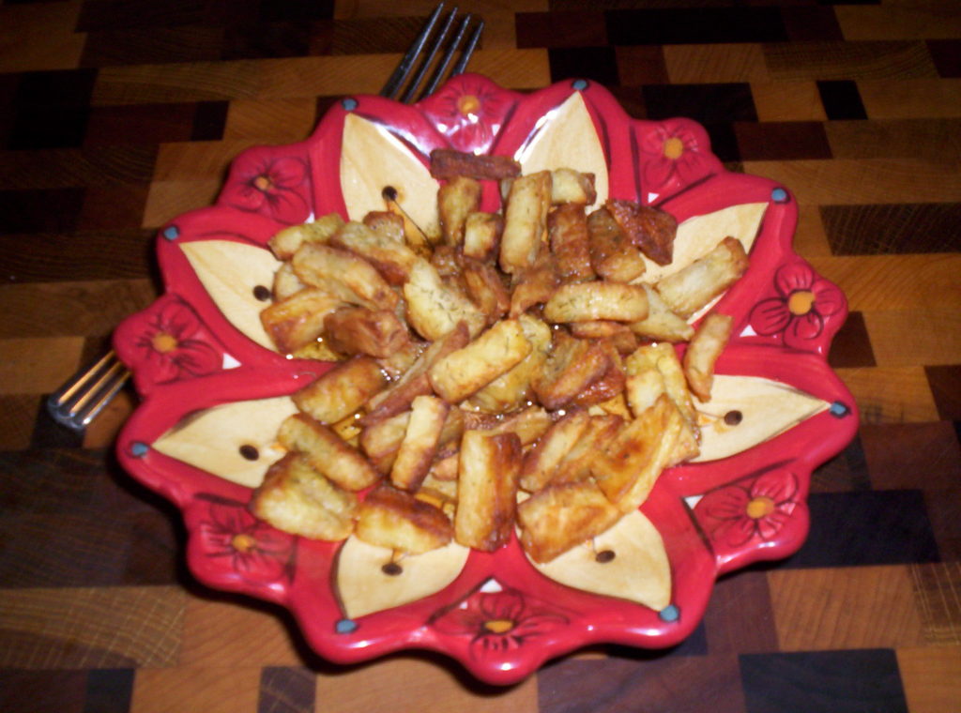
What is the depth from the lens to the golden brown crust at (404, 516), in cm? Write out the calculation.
Opposite edges: (358, 509), (453, 537)
True size across the line of sight ≈ 2.7 cm
Size in pixels = √((453 - 358)² + (537 - 509)²) = 99 px
Focal length ≈ 1020 px
Depth = focal length · true size / size in pixels = 1020 · 2.7 / 99 = 27.8 cm
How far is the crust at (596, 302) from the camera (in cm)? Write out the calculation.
Opposite edges: (544, 305), (649, 304)
True size across the line of sight ≈ 3.2 cm
Size in pixels = √((649 - 544)² + (305 - 304)²) = 105 px
Depth = focal length · true size / size in pixels = 1020 · 3.2 / 105 = 31.1 cm
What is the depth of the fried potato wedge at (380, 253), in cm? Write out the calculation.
Opposite edges: (342, 225), (410, 273)
True size across the line of sight ≈ 2.7 cm
Size in pixels = √((410 - 342)² + (273 - 225)²) = 83 px
Depth = focal length · true size / size in pixels = 1020 · 2.7 / 83 = 33.2 cm
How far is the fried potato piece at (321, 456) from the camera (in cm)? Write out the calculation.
Opposite edges: (283, 422), (373, 485)
True size across the line of sight ≈ 3.2 cm
Size in pixels = √((373 - 283)² + (485 - 422)²) = 110 px
Depth = focal length · true size / size in pixels = 1020 · 3.2 / 110 = 29.7 cm
